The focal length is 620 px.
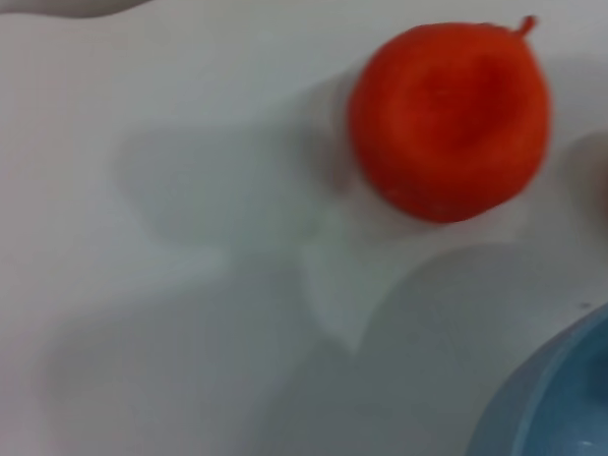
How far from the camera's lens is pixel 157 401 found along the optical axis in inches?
9.71

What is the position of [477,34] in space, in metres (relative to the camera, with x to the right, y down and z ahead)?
(0.068, -0.076, 0.246)

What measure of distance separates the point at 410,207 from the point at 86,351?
0.145 metres

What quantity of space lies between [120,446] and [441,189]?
6.25 inches

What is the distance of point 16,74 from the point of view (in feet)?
0.936

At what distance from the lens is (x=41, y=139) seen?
27.6 centimetres

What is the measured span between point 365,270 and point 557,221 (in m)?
0.092

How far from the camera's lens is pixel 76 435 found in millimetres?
240

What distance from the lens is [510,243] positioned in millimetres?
279

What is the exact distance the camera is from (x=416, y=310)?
0.267 metres

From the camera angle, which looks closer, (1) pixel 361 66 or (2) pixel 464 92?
(2) pixel 464 92

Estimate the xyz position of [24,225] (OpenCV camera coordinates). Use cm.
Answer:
(-11.8, -0.1, 26.4)

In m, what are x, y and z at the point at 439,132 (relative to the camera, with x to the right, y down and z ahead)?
(0.053, -0.037, 0.242)

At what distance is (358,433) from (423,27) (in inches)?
6.50

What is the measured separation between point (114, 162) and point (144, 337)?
3.13 inches

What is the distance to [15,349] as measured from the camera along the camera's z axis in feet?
0.815

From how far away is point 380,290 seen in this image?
268mm

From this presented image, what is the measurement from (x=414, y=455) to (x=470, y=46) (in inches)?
6.41

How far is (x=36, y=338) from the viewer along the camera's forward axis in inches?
9.85
